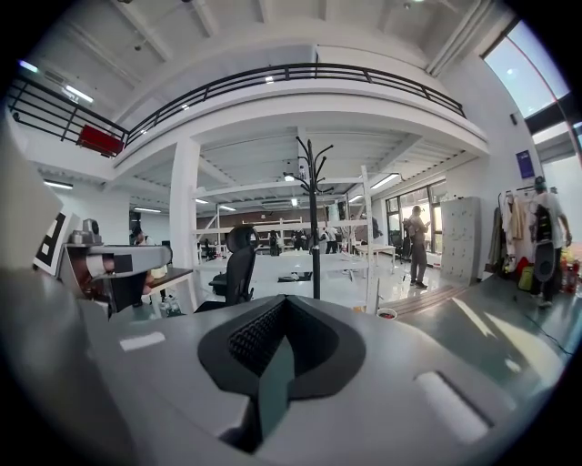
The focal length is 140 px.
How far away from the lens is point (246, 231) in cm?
82.7

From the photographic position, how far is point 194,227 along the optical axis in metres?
1.451

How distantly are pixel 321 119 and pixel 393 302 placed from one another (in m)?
2.796

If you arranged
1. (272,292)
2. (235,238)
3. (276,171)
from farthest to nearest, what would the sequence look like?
1. (276,171)
2. (272,292)
3. (235,238)

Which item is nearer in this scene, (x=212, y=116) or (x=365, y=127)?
(x=212, y=116)

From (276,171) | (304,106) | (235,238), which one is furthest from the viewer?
(276,171)

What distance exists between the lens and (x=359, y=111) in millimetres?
1122

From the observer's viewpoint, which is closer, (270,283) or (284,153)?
(270,283)

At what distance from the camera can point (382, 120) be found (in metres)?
1.182

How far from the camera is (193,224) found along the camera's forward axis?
144.1cm

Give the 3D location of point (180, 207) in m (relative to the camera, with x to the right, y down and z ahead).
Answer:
(-1.230, -0.248, 1.285)

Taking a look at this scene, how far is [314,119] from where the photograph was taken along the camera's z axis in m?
1.293

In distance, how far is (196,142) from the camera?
142.2 centimetres

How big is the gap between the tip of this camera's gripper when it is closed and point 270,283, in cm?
194.5

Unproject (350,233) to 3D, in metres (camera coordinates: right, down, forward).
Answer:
(0.774, 0.054, 1.700)

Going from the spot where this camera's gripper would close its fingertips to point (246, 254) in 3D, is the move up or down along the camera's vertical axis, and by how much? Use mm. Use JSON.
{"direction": "down", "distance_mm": 95}

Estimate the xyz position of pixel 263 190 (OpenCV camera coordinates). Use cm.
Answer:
(-30.7, -43.0, 148.5)

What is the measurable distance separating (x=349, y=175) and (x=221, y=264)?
134.28 inches

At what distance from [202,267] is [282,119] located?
1883 mm

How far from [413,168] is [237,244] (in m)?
4.532

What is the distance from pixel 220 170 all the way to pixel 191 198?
71.42 inches

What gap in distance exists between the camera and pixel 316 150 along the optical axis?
236.5cm

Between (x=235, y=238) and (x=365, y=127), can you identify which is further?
(x=365, y=127)

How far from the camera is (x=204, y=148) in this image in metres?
1.940

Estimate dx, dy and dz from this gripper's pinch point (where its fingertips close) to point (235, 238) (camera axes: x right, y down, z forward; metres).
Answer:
(-0.306, -0.004, 0.634)

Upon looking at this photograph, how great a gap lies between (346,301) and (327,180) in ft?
4.039

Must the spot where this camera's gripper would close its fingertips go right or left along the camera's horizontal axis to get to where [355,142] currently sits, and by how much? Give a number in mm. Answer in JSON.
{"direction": "right", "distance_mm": 1136}
